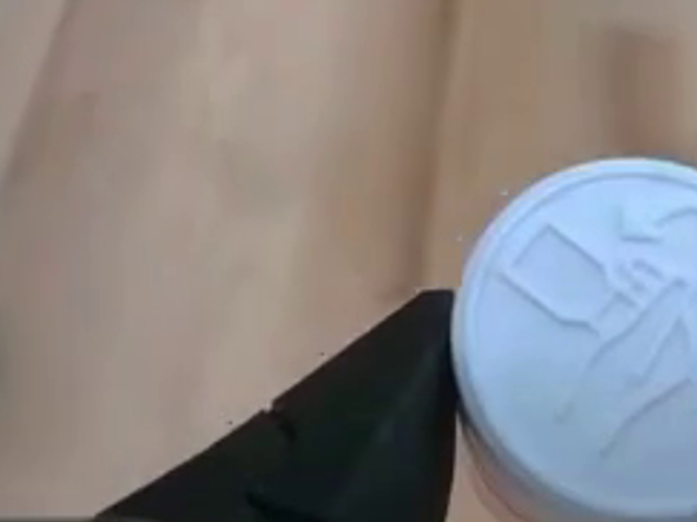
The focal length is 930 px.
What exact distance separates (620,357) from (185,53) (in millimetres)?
282

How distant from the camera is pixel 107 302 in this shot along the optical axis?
0.312 m

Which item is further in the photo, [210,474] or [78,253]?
[78,253]

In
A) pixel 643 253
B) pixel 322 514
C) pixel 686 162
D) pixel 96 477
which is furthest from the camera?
pixel 686 162

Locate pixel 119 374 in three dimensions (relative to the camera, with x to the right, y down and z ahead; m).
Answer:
(-0.066, 0.033, 0.304)

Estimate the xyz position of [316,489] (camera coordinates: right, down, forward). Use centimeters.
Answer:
(-0.2, 1.5, 6.5)

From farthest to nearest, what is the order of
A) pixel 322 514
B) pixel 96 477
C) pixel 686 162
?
pixel 686 162
pixel 96 477
pixel 322 514

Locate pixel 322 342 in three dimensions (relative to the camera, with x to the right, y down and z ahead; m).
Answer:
(-0.007, 0.026, 0.310)

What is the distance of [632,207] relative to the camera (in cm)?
9.4

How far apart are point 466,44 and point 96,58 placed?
13.2cm

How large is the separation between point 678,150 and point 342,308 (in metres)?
0.142

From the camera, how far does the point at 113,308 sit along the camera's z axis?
312 millimetres

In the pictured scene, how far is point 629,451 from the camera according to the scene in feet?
0.286

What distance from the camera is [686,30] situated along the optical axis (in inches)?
14.30

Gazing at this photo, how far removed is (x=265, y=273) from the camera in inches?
12.49

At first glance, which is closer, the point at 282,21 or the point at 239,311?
the point at 239,311

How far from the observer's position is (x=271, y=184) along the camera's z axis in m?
0.329

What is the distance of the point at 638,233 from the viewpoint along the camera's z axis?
0.093 meters

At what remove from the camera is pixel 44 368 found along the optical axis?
0.997 ft

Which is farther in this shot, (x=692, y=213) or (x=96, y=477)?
(x=96, y=477)

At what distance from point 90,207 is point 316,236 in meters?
0.072

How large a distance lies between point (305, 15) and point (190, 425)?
0.154 metres

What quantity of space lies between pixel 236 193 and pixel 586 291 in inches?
9.61
